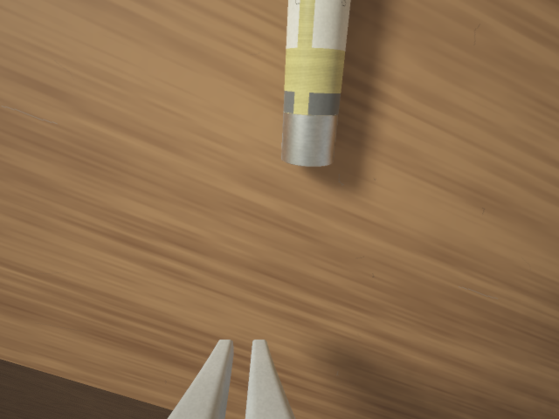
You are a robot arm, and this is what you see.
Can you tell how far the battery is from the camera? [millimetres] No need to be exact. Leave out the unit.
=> 96
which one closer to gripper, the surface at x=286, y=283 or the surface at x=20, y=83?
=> surface at x=286, y=283
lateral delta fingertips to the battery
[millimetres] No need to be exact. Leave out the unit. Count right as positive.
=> 23
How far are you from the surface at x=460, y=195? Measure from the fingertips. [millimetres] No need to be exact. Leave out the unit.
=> 101
